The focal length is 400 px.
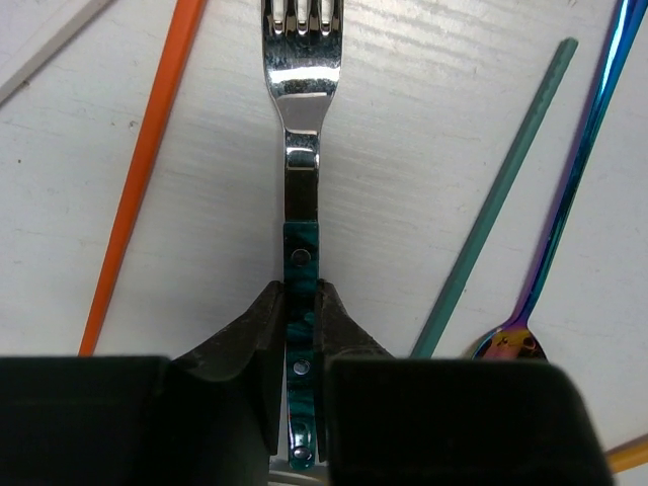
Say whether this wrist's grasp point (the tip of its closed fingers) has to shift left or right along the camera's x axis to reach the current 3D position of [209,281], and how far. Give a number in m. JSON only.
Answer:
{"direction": "left", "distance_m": 0.035}

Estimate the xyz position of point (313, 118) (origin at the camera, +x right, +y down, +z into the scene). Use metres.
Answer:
(-0.001, -0.040, 0.123)

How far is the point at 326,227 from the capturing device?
0.470 ft

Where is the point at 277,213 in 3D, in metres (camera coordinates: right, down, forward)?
(-0.014, -0.012, 0.141)

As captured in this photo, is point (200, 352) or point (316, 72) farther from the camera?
point (316, 72)

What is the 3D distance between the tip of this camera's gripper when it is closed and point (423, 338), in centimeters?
5.4

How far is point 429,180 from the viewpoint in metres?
0.138

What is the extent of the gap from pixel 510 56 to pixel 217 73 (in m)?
0.093

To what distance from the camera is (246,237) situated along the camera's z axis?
0.144m

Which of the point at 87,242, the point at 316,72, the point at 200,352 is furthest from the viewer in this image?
the point at 87,242

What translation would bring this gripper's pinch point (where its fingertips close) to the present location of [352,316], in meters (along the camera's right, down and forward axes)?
(0.020, 0.011, 0.007)

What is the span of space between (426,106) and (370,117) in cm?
1.9

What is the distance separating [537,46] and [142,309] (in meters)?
0.165

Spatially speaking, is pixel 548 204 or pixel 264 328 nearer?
pixel 264 328

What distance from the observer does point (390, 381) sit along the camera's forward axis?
0.033 metres

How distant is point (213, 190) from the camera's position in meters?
0.137

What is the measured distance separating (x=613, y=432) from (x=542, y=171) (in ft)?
0.445

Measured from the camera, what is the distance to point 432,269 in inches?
5.94

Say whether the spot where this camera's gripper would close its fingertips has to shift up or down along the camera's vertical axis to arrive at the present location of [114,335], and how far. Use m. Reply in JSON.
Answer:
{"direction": "down", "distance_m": 0.019}

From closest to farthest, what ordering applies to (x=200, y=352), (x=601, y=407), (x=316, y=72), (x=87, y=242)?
(x=200, y=352)
(x=316, y=72)
(x=87, y=242)
(x=601, y=407)

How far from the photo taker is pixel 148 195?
0.450 ft

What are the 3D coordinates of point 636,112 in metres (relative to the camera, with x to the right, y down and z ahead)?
(0.108, -0.045, 0.132)

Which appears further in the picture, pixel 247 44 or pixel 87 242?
pixel 87 242

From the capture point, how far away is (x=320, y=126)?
12.5cm

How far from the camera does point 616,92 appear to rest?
13.0 cm

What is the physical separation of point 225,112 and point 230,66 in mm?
14

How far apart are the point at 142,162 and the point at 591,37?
149 mm
